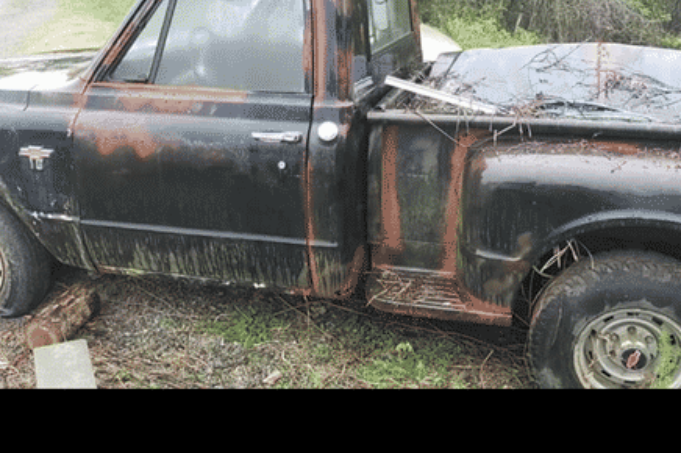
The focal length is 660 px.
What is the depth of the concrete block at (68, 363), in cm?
329.3
